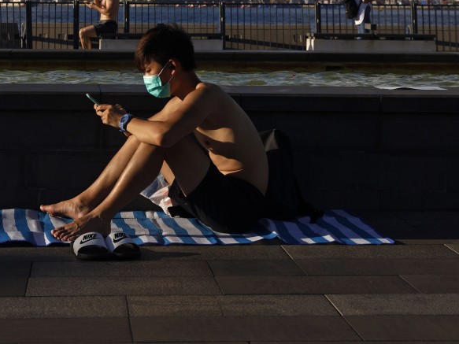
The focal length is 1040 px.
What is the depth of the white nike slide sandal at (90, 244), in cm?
564.5
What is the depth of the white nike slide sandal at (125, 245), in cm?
570.3
